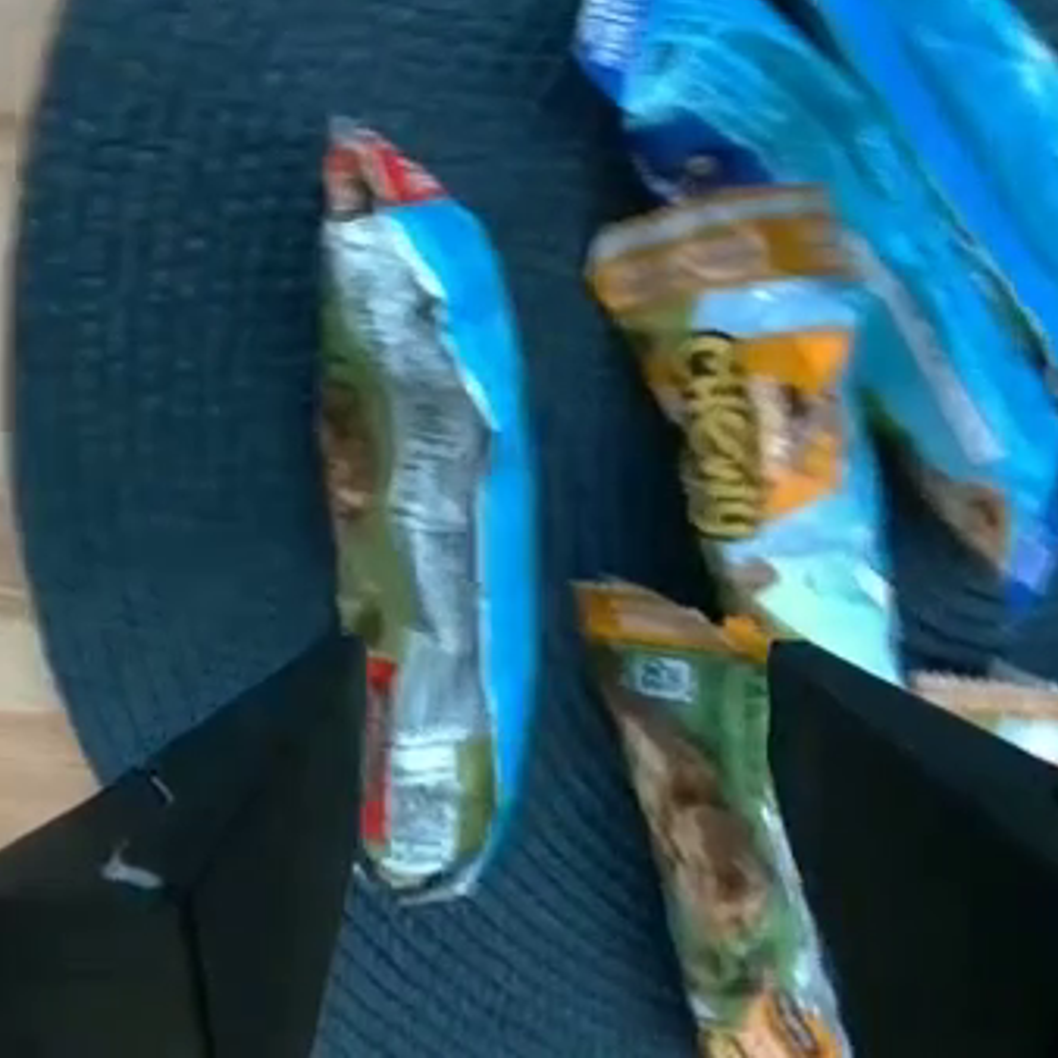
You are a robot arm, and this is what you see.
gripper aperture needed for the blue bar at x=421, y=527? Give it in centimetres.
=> 3.3 cm
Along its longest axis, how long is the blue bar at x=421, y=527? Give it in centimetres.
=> 11.8 cm
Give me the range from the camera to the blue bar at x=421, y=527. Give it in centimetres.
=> 15.2 cm
